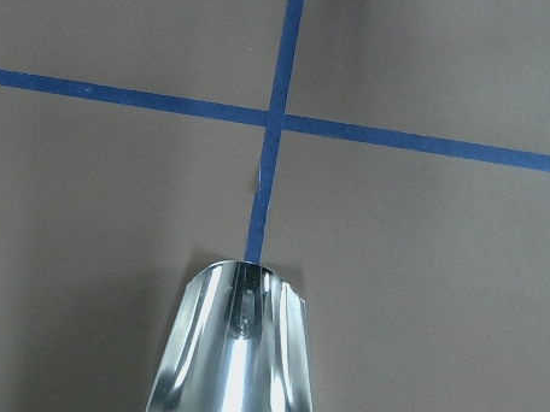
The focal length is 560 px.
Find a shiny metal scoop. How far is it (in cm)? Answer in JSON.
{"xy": [232, 389], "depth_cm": 31.8}
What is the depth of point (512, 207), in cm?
34.2
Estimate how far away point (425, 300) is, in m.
0.343
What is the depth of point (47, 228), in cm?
35.0
